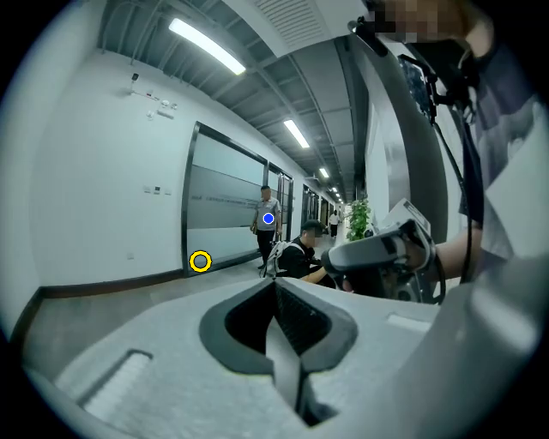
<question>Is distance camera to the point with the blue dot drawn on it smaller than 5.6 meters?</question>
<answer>yes</answer>
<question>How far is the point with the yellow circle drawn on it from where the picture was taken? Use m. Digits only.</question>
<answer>2.02</answer>
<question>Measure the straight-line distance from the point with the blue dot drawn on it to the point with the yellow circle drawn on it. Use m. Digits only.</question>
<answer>1.43</answer>
